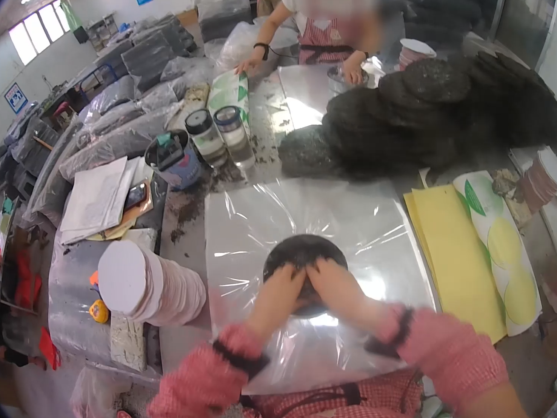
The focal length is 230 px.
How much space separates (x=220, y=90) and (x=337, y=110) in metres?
0.544

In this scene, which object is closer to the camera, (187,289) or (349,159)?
(187,289)

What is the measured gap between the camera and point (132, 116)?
2.841 feet

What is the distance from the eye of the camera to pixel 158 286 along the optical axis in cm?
33.5

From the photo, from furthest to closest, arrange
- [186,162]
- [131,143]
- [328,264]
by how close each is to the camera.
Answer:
1. [131,143]
2. [186,162]
3. [328,264]

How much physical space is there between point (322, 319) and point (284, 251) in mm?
165

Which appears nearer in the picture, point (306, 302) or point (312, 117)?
point (306, 302)

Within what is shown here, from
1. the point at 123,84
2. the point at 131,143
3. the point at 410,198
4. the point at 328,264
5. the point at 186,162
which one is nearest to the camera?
the point at 328,264

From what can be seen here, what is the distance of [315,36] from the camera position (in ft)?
2.715

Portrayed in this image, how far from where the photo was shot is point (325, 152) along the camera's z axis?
1.963 ft

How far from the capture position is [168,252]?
58.7cm

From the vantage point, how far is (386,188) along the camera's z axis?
581mm

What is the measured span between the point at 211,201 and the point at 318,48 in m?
0.905

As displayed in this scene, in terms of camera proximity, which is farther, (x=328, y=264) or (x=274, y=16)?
(x=274, y=16)

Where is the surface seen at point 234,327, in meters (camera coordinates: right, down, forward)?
(-0.073, 0.191, 0.335)

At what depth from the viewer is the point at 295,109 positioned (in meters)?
0.794

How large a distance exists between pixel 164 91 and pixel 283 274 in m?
0.878

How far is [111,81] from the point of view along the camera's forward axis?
1.746 m

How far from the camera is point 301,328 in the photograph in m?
0.381

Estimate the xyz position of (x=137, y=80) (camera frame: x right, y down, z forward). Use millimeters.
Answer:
(-1489, -1317, 1793)

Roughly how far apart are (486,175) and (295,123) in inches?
26.01

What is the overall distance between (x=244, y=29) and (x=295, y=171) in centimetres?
165.2

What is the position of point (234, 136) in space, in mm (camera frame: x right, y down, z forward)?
(-112, -183, 562)
